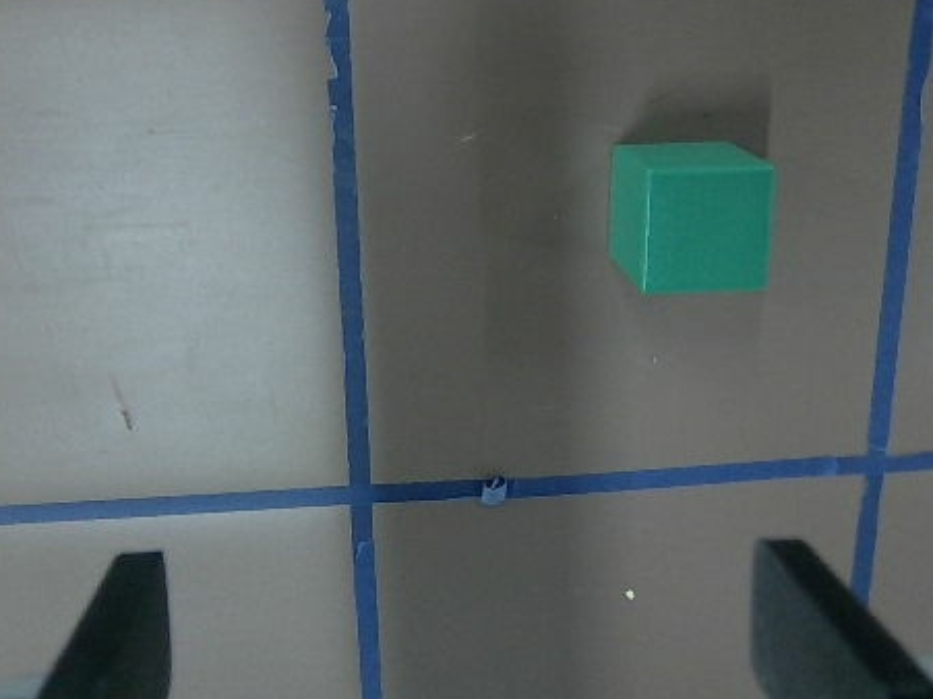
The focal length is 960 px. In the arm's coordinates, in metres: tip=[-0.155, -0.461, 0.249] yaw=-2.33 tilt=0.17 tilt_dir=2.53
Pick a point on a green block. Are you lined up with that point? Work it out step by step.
Green block: at (691, 203)
Going straight down, the gripper lands at: (391, 197)
Gap right in the picture ≈ 0.113 m
Gap up in the picture ≈ 0.006 m
Picture right, in the arm's axes = (cos(yaw), sin(yaw)) = (cos(-2.33), sin(-2.33)) = (-0.688, -0.725)
Picture up, in the arm's axes = (-sin(yaw), cos(yaw)) = (0.725, -0.688)
Move = gap right × picture right + gap up × picture up = 0.113 × (-0.688, -0.725) + 0.006 × (0.725, -0.688) = (-0.073, -0.086) m
New position = tip + move = (-0.155, -0.461) + (-0.073, -0.086) = (-0.228, -0.547) m
Length of the move = √((-0.073)² + (-0.086)²) = 0.113 m
Lined up (within 0.02 m)? 0.113 ≥ 0.02, so no
